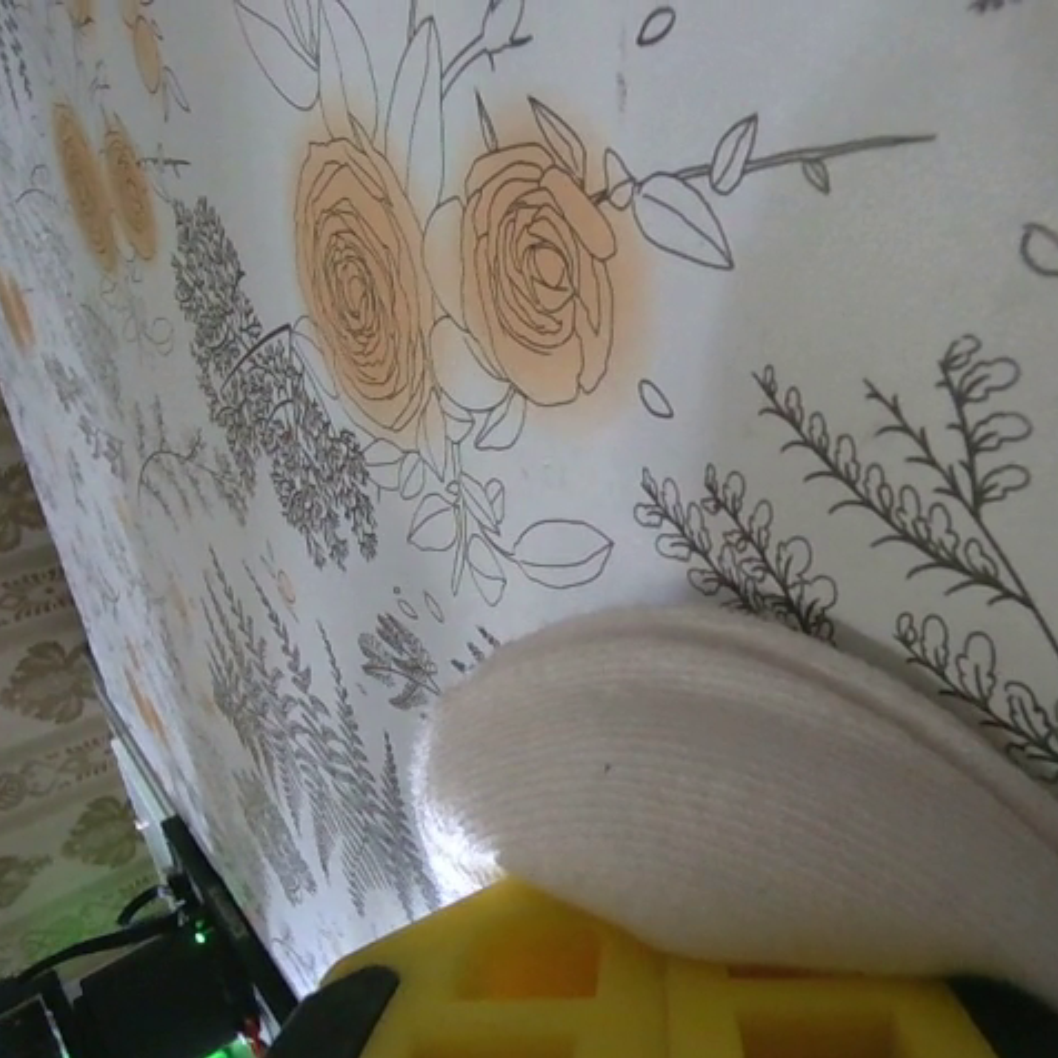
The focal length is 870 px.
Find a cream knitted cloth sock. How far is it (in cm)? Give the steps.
Location: (703, 776)
Endpoints: (802, 964), (877, 672)
Apparent span = √((877 - 802)² + (964 - 672)²) = 301 px
Real span ≈ 2.3 cm
Distance from the camera = focal length · real span / apparent span = 870 · 2.3 / 301 = 6.6 cm
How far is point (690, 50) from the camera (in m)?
0.065
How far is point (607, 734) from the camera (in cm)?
7.4
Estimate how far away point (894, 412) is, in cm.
6.1
